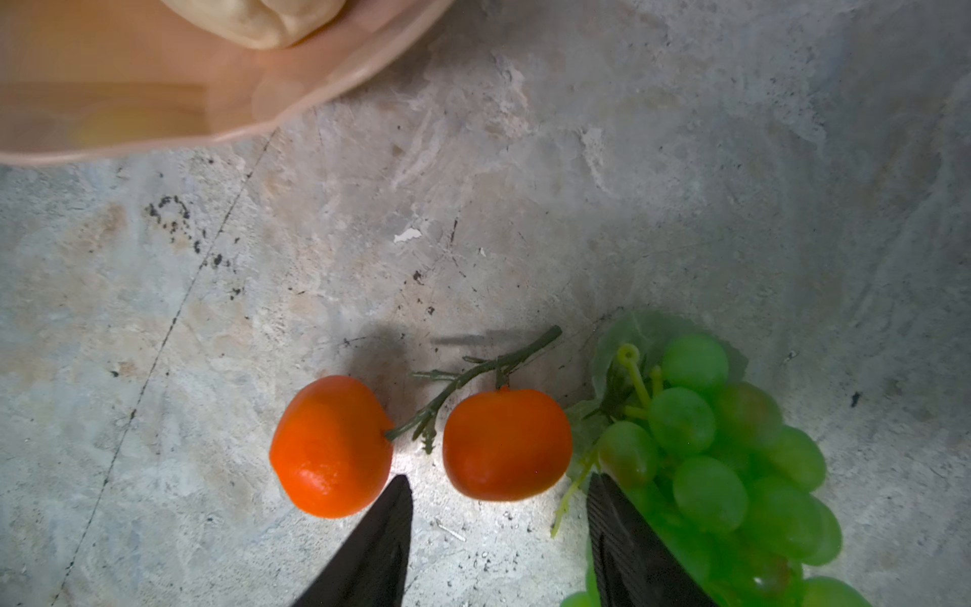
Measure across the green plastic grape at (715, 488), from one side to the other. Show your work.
Physical span ≈ 1.7 cm
Opposite edges: (687, 517), (734, 471)
Apparent span = √((734 - 687)² + (517 - 471)²) = 66 px
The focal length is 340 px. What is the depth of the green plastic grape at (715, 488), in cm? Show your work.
Depth = focal length · physical span / apparent span = 340 · 1.7 / 66 = 8.8 cm
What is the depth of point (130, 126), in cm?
9.0
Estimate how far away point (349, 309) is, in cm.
14.3
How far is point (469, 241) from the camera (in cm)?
13.8
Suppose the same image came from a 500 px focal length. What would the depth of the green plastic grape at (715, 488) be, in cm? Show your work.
Depth = focal length · physical span / apparent span = 500 · 1.7 / 66 = 12.9 cm
